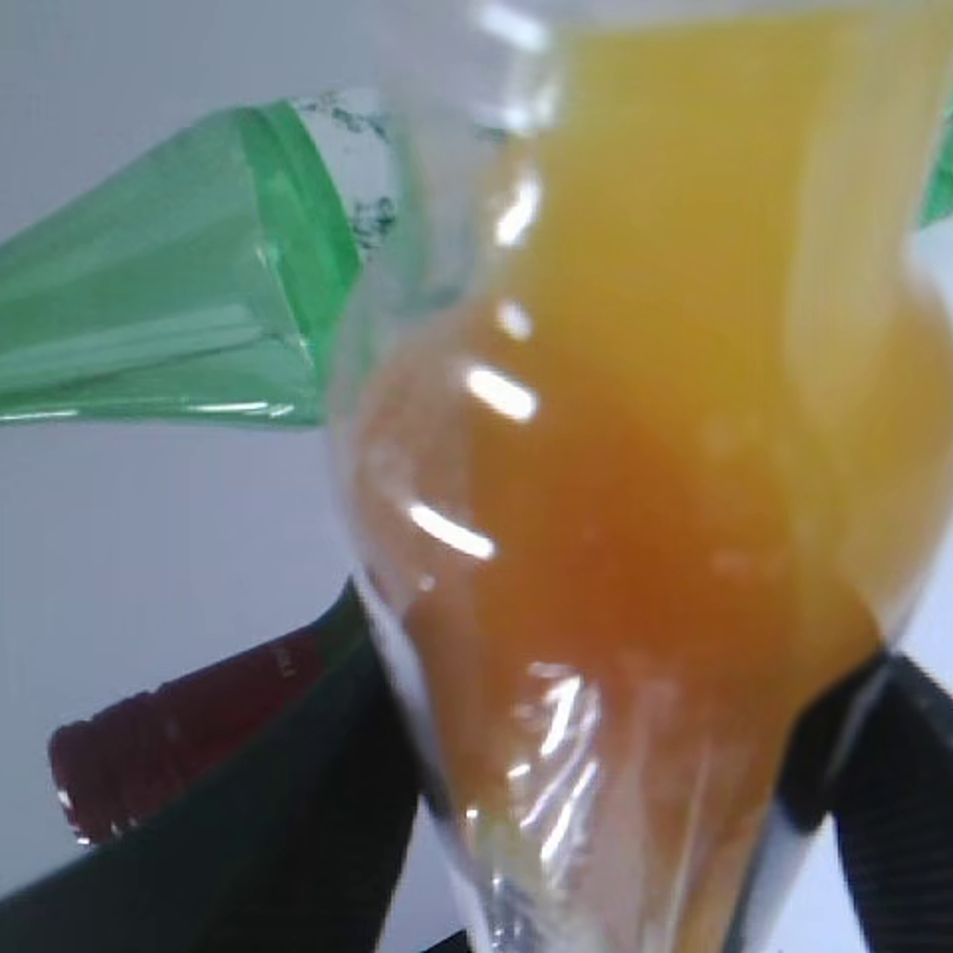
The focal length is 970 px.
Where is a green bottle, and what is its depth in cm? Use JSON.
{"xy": [179, 296], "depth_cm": 16.7}
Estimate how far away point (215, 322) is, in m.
0.169
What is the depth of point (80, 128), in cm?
30.6
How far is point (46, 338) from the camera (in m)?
0.159
